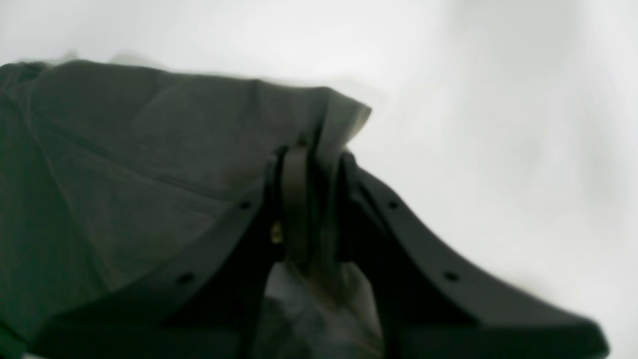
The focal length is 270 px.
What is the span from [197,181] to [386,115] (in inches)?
4.36

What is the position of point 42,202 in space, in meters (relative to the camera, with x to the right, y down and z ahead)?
(-0.161, 0.013, 0.156)

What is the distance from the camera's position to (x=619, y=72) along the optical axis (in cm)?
13.4

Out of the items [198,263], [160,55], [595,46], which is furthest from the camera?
[160,55]

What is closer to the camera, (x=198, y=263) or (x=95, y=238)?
(x=198, y=263)

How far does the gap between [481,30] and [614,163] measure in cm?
9.5

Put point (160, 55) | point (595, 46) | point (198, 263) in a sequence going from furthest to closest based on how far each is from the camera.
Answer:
point (160, 55) → point (595, 46) → point (198, 263)

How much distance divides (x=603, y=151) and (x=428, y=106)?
8.7 cm

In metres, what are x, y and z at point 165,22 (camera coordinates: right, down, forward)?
(-0.108, -0.110, 0.191)

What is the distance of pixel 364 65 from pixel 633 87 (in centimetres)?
13.4

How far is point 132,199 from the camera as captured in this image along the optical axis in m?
0.14

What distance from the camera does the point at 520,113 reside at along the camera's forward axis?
0.14m

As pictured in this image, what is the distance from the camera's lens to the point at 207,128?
5.66 inches

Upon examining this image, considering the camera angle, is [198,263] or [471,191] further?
[471,191]

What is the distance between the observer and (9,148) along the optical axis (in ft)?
0.54

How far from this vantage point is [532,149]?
144mm

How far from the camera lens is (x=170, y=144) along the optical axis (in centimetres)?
14.4

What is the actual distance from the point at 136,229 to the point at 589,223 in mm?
232

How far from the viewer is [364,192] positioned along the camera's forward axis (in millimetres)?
90

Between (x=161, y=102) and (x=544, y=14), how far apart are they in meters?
0.21

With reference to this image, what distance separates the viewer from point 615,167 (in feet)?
0.44

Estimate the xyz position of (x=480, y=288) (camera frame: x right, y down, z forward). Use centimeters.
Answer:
(3.1, 2.1, 5.3)

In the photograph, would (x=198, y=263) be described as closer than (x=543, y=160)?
Yes
